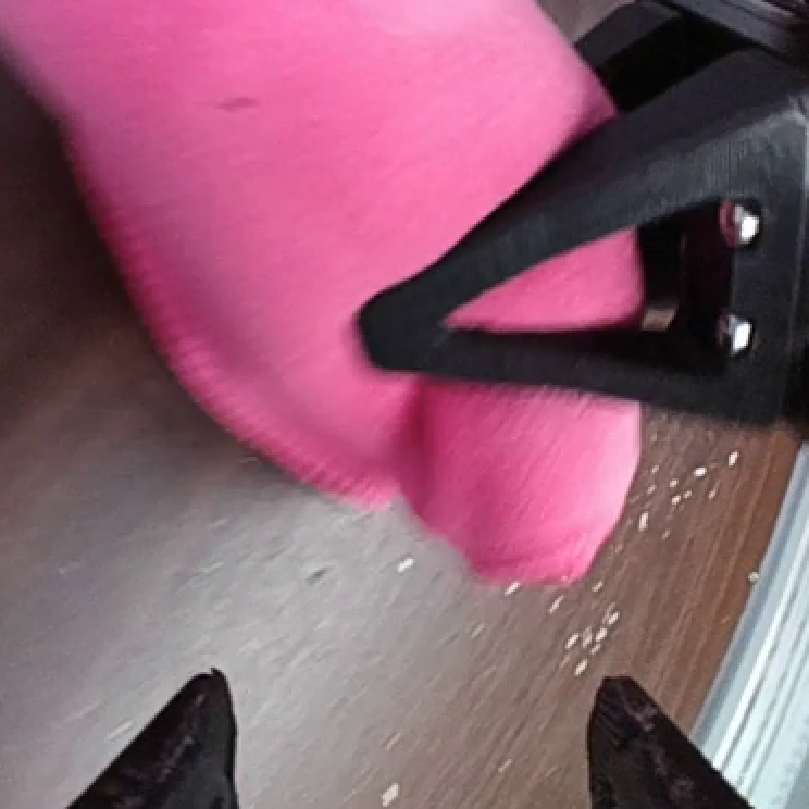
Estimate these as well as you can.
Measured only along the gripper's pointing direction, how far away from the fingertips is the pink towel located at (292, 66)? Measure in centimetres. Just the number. 4.3
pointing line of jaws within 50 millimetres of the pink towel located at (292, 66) No
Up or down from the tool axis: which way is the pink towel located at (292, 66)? up
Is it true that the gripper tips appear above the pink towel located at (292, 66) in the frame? No
